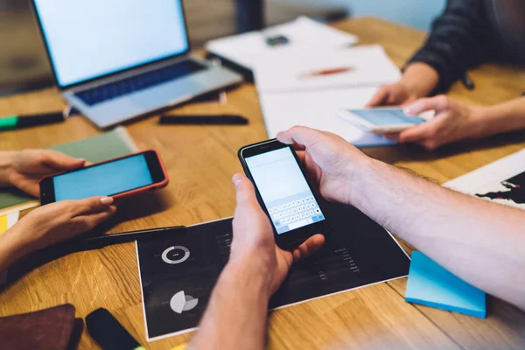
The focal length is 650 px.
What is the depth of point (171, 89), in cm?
99.1
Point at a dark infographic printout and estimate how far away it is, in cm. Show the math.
Pixel: (308, 280)
Edges: (143, 285), (400, 248)
Span in the image = sqrt((400 - 143)^2 + (285 - 248)^2) = 260 px
Actual span ≈ 27.0 cm
Depth = focal length * actual span / span in the image = 650 * 27.0 / 260 = 67.5 cm
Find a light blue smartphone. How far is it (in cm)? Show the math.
Pixel: (383, 119)
Edges: (339, 115), (426, 121)
Span in the image = sqrt((426 - 339)^2 + (121 - 115)^2) = 87 px
Actual span ≈ 11.1 cm
Depth = focal length * actual span / span in the image = 650 * 11.1 / 87 = 82.9 cm
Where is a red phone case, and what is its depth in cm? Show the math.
Pixel: (137, 189)
Edges: (42, 178), (168, 177)
Span in the image = sqrt((168 - 42)^2 + (178 - 177)^2) = 126 px
Actual span ≈ 14.5 cm
Depth = focal length * actual span / span in the image = 650 * 14.5 / 126 = 74.8 cm
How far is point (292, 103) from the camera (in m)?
0.94
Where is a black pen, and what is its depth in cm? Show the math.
Pixel: (112, 240)
Edges: (38, 250), (185, 227)
Span in the image = sqrt((185 - 38)^2 + (250 - 227)^2) = 149 px
Actual span ≈ 16.3 cm
Depth = focal length * actual span / span in the image = 650 * 16.3 / 149 = 71.1 cm
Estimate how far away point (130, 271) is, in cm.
68.0
